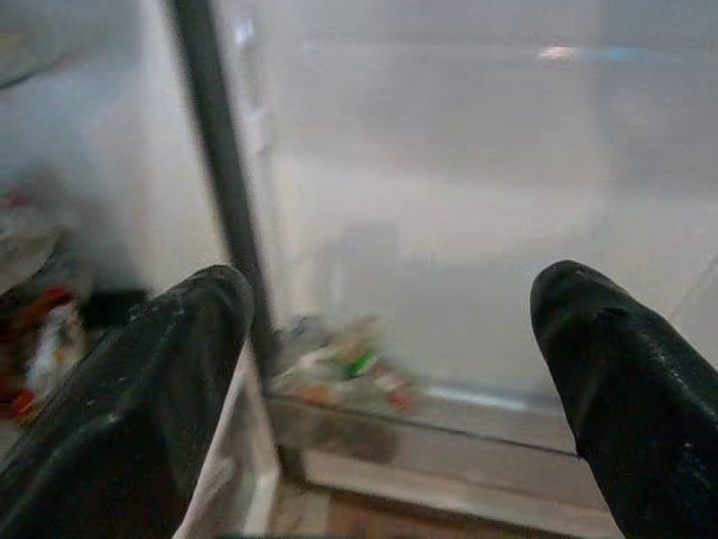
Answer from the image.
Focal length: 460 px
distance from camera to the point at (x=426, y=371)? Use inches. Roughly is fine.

20

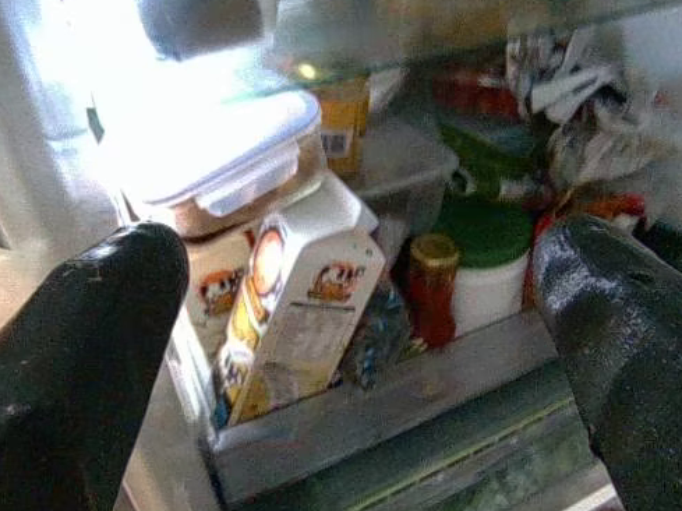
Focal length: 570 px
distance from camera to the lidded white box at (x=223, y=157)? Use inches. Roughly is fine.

14

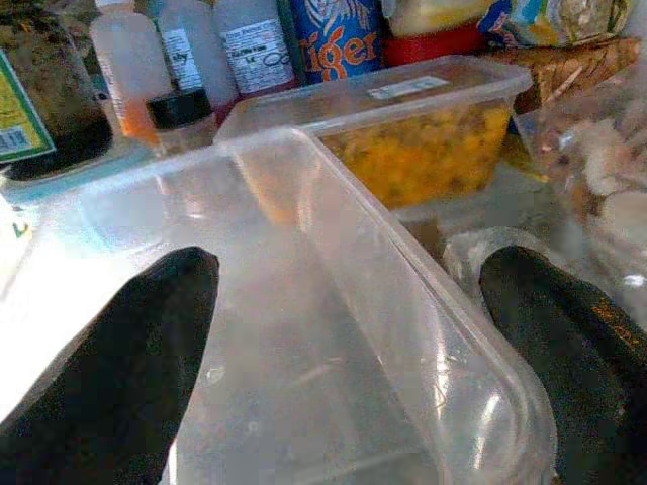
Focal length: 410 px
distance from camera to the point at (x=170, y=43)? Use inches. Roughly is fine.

11

